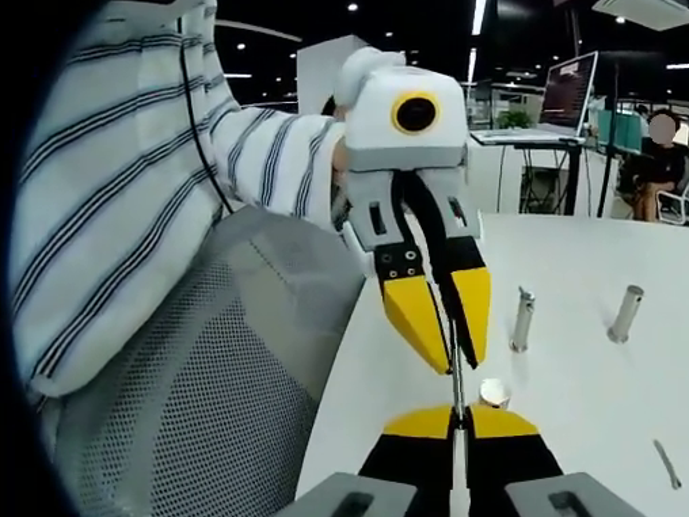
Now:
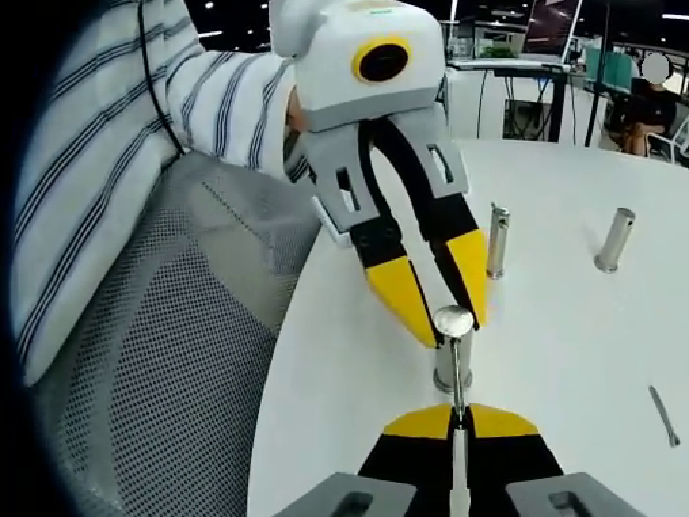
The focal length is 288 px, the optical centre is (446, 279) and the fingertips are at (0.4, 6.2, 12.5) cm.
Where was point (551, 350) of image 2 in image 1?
[568, 413]
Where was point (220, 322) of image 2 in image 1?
[265, 375]
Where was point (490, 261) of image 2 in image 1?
[516, 336]
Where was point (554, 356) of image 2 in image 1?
[570, 418]
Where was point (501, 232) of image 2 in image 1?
[527, 314]
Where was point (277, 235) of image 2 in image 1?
[320, 298]
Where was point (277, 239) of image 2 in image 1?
[320, 302]
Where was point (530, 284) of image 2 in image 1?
[550, 355]
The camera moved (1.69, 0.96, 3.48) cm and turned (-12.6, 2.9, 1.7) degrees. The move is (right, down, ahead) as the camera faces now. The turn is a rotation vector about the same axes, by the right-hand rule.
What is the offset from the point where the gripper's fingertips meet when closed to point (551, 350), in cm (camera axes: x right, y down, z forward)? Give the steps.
Same point in image 1: (568, 413)
Lens distortion: too large to triangulate
Depth by eye ≈ 19.7 cm
Right of the camera ≈ 7.7 cm
Down from the camera ≈ 5.2 cm
Offset = (right, down, depth) − fingertips = (7.7, 5.2, 19.7) − (0.4, 6.2, 12.5) = (7.3, -1.0, 7.2) cm
If I closed now, would that point be between the fingertips? no
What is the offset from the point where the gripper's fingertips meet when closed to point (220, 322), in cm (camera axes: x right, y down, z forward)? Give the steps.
Same point in image 1: (265, 375)
Lens distortion: too large to triangulate
Depth by eye ≈ 19.5 cm
Right of the camera ≈ -20.1 cm
Down from the camera ≈ 3.8 cm
Offset = (right, down, depth) − fingertips = (-20.1, 3.8, 19.5) − (0.4, 6.2, 12.5) = (-20.5, -2.4, 7.0) cm
If I closed now, would that point be between the fingertips? no
